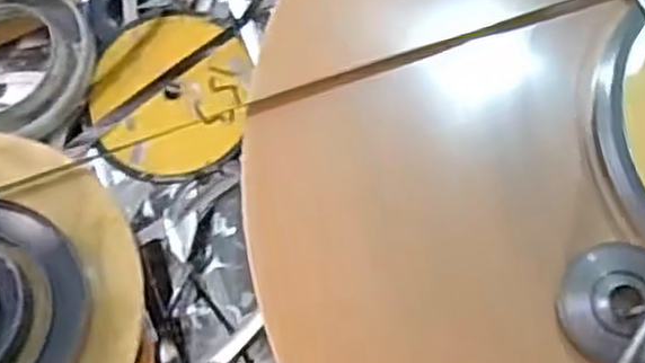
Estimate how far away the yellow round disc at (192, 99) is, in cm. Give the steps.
Edges: (170, 13), (169, 180)
Physical size: about 13.7 cm
Size in pixels = sqrt((170 - 169)^2 + (180 - 13)^2) = 167 px
Focal length: about 800 px
Distance = focal length * physical size / size in pixels = 800 * 13.7 / 167 = 65.6 cm
